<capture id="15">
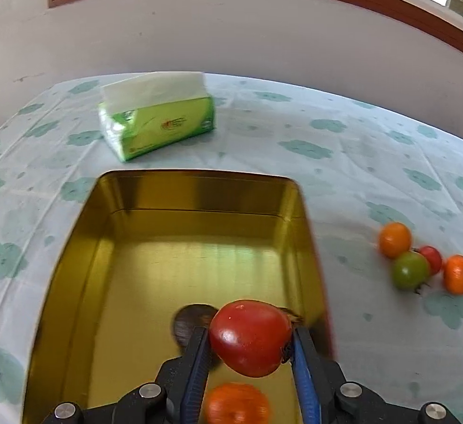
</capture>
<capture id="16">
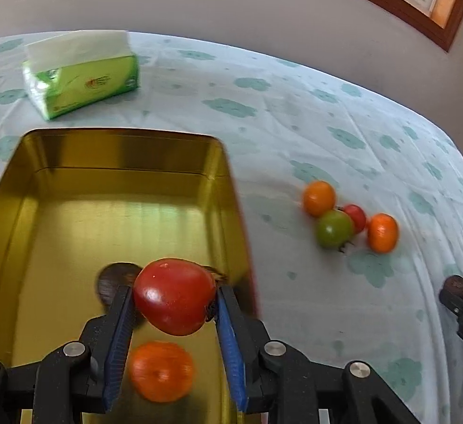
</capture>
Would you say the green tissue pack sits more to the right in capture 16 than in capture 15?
no
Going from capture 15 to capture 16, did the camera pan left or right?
right
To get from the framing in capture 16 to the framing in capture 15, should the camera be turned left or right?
left
